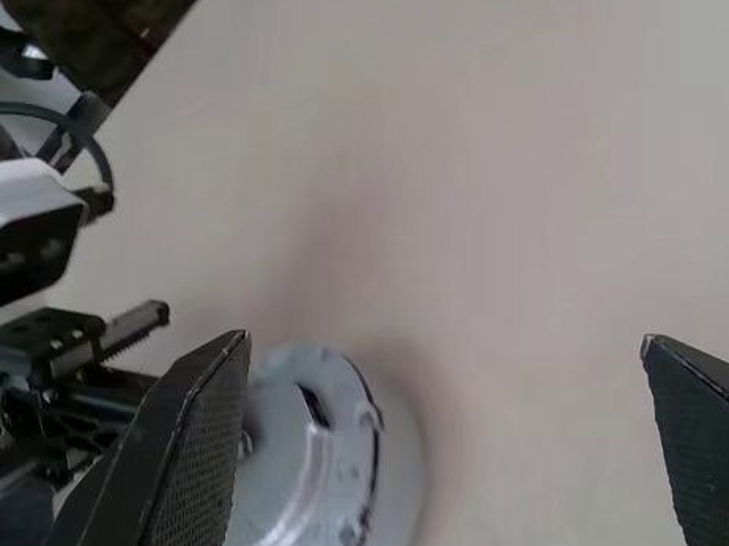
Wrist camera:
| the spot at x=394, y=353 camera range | 0.238 m |
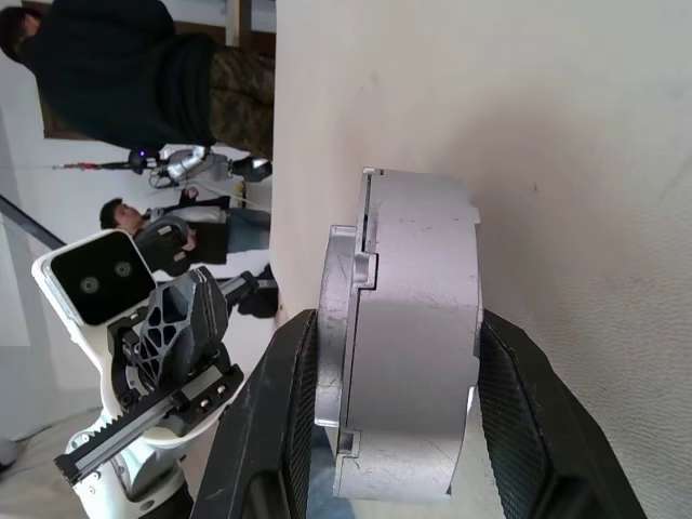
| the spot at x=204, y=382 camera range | 0.165 m |
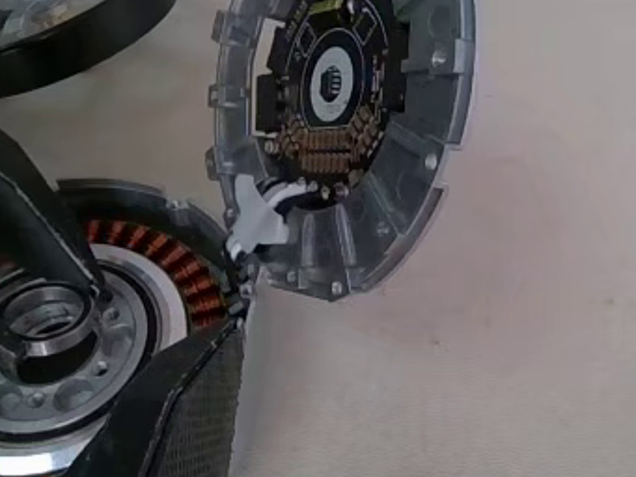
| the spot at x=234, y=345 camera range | 0.100 m |
